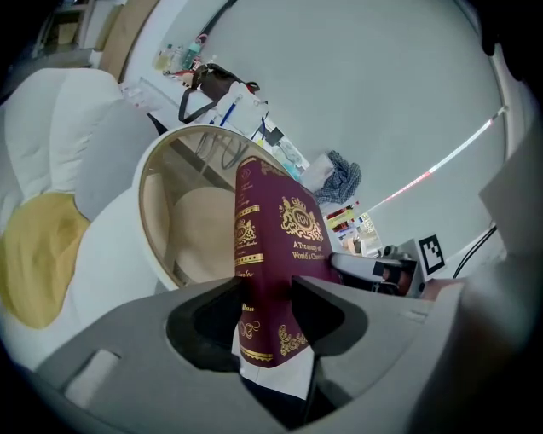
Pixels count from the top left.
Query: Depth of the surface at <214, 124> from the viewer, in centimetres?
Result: The z-distance from the camera to the surface at <214, 124> is 54.4 centimetres.
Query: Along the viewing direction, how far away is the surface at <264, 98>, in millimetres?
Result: The surface at <264, 98> is at a depth of 599 millimetres.
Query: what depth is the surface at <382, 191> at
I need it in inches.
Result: Along the camera's viewing axis, the surface at <382, 191> is 29.5 inches out.
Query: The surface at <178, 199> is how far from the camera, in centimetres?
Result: Along the camera's viewing axis, the surface at <178, 199> is 42.4 centimetres out.
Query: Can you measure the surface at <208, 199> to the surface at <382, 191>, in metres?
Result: The actual distance between the surface at <208, 199> and the surface at <382, 191> is close to 1.105 metres.
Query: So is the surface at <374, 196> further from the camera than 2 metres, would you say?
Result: no
